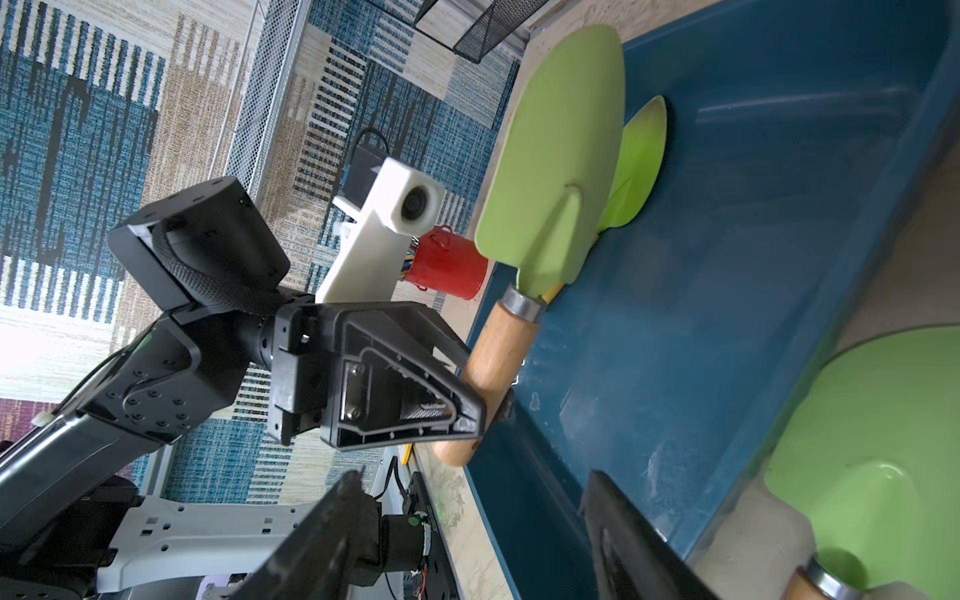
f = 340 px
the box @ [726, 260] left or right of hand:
right
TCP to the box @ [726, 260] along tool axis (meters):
0.145
